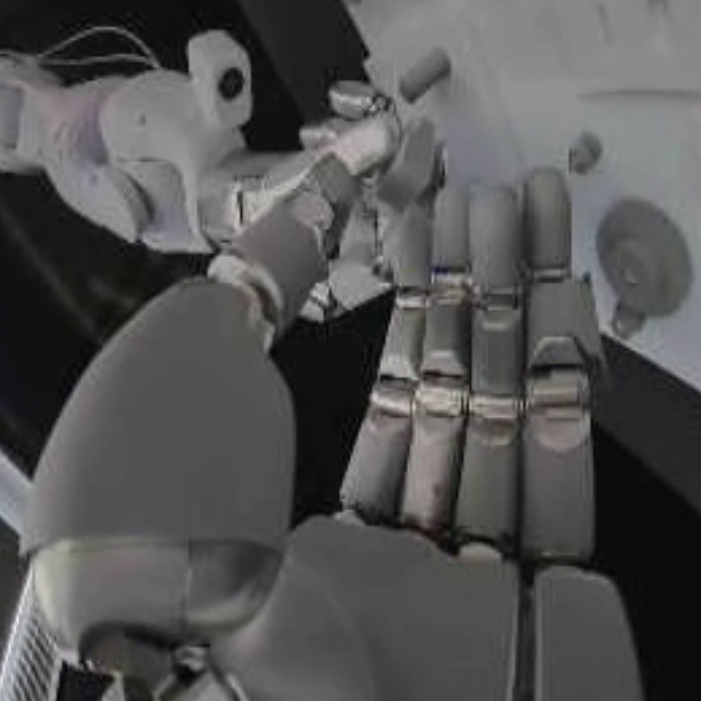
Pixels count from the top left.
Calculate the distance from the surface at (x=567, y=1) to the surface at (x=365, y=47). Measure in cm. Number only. 22.8
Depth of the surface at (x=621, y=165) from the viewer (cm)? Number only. 15.2
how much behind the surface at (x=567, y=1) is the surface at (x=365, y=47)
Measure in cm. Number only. 18.2
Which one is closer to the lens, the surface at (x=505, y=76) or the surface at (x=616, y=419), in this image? surface at (x=505, y=76)
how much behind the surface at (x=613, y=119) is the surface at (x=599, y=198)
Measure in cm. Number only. 3.8
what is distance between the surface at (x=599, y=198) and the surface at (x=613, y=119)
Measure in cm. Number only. 4.5
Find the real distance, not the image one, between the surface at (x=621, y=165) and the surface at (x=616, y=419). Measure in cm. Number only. 21.5
